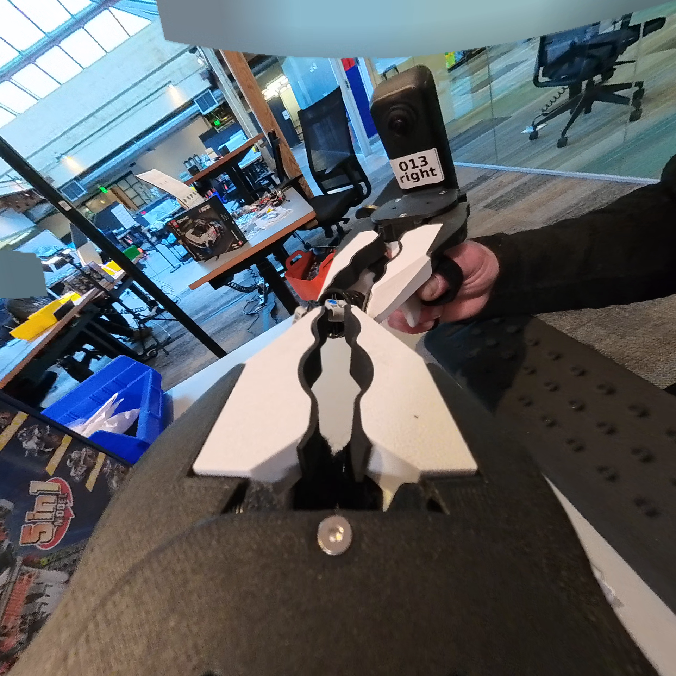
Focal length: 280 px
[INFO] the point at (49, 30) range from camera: 4081 millimetres
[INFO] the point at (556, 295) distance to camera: 285 millimetres
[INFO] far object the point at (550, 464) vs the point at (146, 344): the point at (146, 344)
